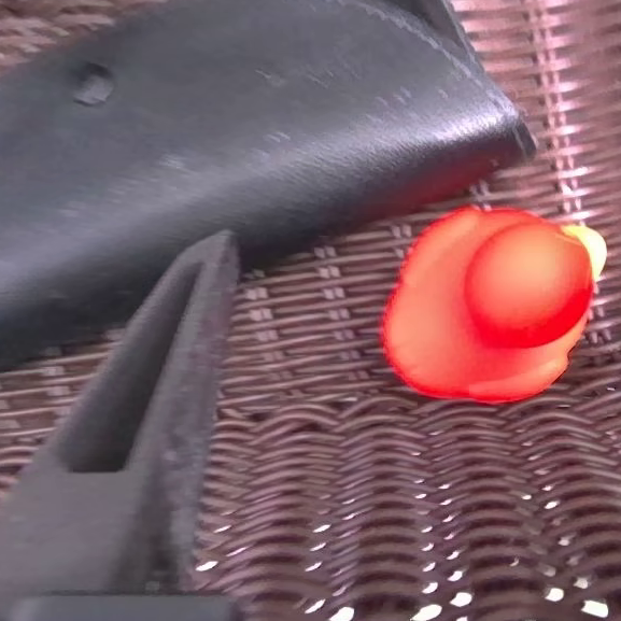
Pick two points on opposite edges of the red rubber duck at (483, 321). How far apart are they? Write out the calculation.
Actual size ≈ 4.5 cm
Edge pixels: (460, 397), (518, 210)
Size in pixels = √((518 - 460)² + (397 - 210)²) = 196 px
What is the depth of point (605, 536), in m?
0.127
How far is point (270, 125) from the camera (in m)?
0.154
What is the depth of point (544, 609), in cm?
11.2
